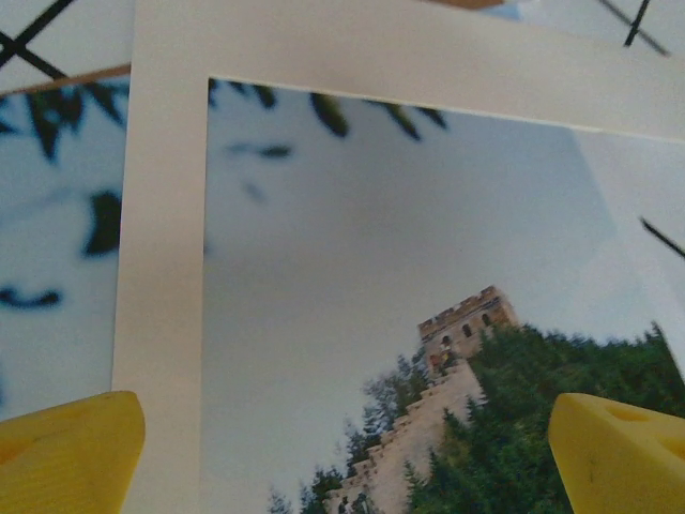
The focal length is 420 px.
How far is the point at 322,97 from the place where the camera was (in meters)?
0.161

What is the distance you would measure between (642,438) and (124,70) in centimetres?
17.2

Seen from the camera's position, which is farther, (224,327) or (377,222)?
(377,222)

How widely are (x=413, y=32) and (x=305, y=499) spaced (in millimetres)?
184

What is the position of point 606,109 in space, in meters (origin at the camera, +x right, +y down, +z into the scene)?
(0.130, -0.073, 0.205)

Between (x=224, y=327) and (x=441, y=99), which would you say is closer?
(x=224, y=327)

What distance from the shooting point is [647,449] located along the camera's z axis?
0.067 metres

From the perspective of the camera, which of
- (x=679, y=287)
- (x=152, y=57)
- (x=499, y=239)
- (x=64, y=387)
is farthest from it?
(x=679, y=287)

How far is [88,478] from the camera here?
76 millimetres

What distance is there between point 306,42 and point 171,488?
0.162m

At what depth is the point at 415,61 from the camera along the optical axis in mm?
177

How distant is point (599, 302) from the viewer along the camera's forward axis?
0.595 feet

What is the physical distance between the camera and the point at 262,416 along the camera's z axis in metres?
0.135

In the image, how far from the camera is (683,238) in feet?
0.673

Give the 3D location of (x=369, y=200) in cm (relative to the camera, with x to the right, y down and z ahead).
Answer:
(1.1, -2.2, 15.9)

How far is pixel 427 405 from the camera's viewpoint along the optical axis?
0.151 meters

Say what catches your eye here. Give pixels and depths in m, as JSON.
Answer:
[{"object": "mat bar", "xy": [161, 268], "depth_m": 0.134}]

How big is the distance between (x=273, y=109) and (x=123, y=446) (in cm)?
11.7
